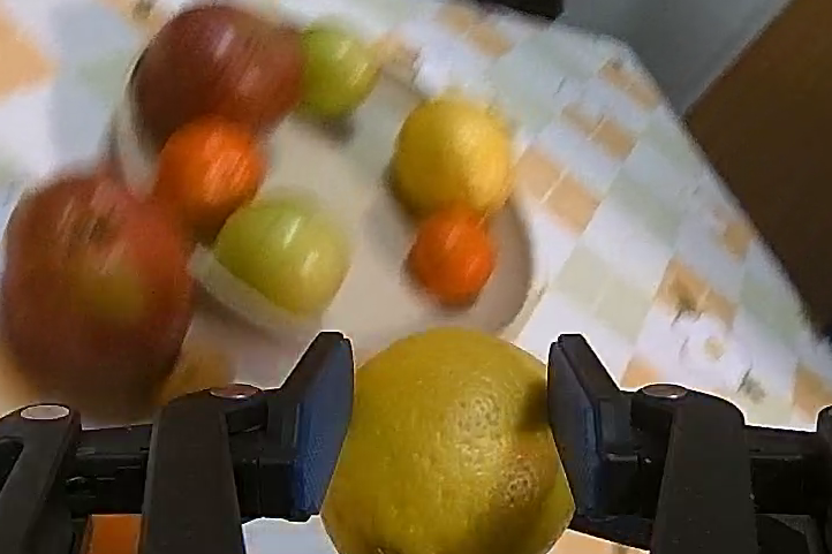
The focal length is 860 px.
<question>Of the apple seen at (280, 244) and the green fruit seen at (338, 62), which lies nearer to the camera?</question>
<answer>Closer: the apple</answer>
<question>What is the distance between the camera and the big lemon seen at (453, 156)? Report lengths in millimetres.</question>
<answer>I'd say 379 mm.</answer>
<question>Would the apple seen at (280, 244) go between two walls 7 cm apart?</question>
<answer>Yes.</answer>
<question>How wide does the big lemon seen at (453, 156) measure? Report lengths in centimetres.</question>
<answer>Best guess: 5.4 cm.</answer>
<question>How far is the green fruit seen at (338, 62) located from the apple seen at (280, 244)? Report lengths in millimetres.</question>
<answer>About 126 mm, straight-line.</answer>
